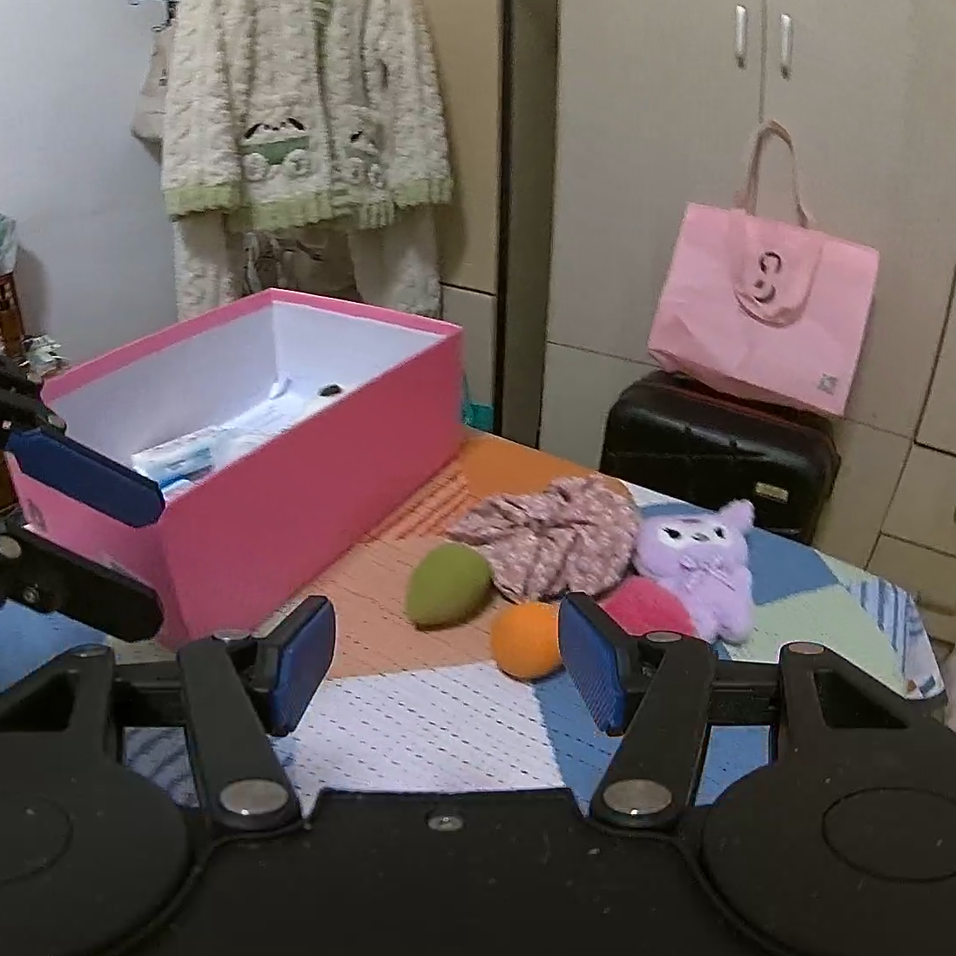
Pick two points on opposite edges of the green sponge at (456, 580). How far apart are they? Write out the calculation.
True size ≈ 5.6 cm
Edge pixels: (412, 624), (482, 555)
Size in the image = sqrt((482 - 412)^2 + (624 - 555)^2) = 98 px
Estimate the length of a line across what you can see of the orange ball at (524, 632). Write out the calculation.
True size ≈ 4.2 cm
Edge pixels: (522, 604), (528, 683)
Size in the image = sqrt((528 - 522)^2 + (683 - 604)^2) = 79 px
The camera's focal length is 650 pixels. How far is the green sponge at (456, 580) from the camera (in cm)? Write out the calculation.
Distance = focal length * true size / size in the image = 650 * 5.6 / 98 = 37.1 cm
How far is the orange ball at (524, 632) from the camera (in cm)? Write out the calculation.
Distance = focal length * true size / size in the image = 650 * 4.2 / 79 = 34.6 cm
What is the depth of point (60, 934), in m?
0.033
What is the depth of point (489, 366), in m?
1.440
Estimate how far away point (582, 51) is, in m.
0.922
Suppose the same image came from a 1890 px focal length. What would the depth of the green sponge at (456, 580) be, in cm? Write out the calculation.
Distance = focal length * true size / size in the image = 1890 * 5.6 / 98 = 108.0 cm
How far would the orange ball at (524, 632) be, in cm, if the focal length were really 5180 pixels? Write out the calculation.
Distance = focal length * true size / size in the image = 5180 * 4.2 / 79 = 275.4 cm
